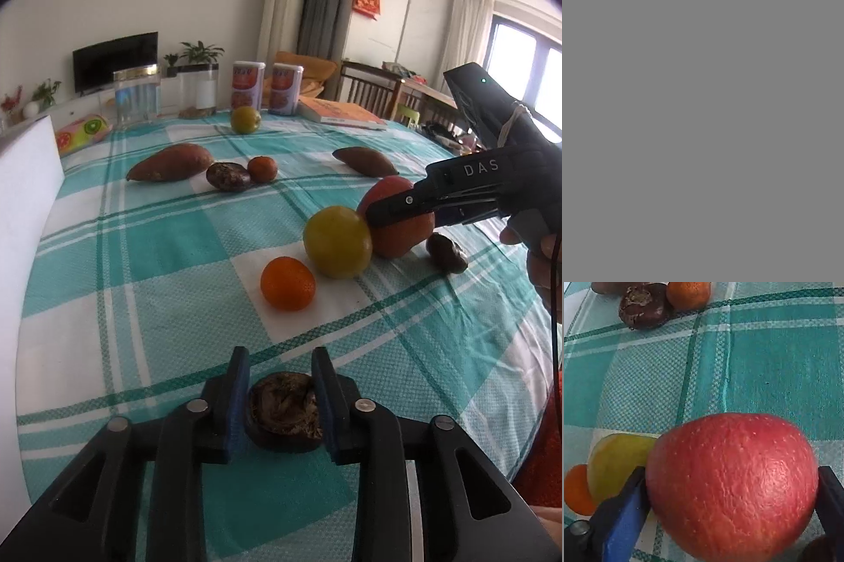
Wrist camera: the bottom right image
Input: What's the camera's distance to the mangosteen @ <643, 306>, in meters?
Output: 0.20 meters
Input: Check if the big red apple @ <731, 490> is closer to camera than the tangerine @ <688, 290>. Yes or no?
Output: yes
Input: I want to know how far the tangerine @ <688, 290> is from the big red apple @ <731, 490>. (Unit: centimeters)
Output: 15 centimeters
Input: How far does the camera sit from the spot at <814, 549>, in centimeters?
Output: 10 centimeters
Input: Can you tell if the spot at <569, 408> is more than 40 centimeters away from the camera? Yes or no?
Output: no
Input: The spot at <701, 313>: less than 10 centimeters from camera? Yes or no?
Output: no
